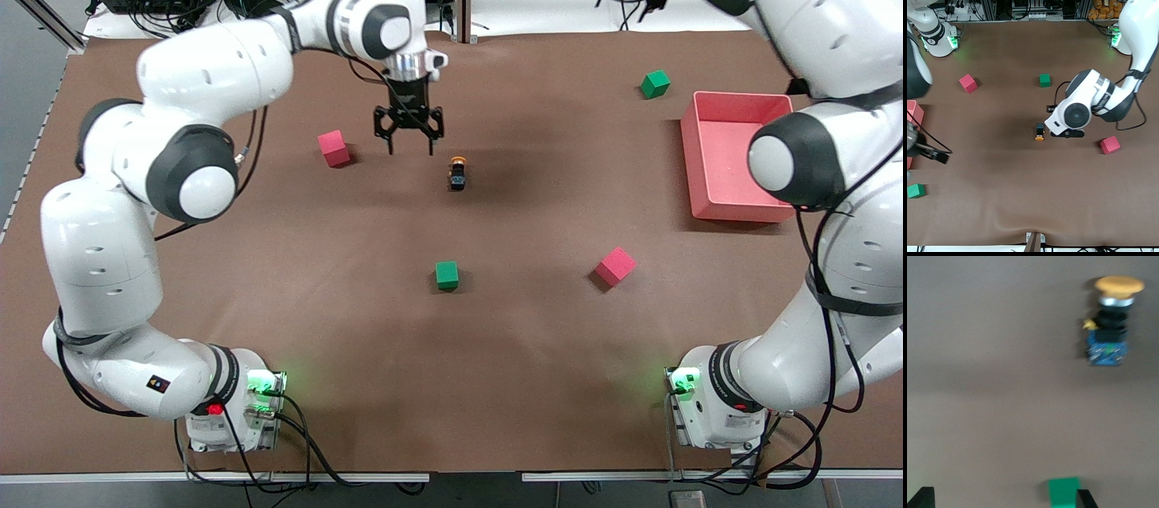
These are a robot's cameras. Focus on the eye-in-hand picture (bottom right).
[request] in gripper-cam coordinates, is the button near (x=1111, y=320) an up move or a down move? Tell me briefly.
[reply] Up, in its own frame.
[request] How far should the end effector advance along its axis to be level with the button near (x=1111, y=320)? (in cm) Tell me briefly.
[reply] 8.5 centimetres more.
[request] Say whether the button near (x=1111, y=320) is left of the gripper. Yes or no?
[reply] no
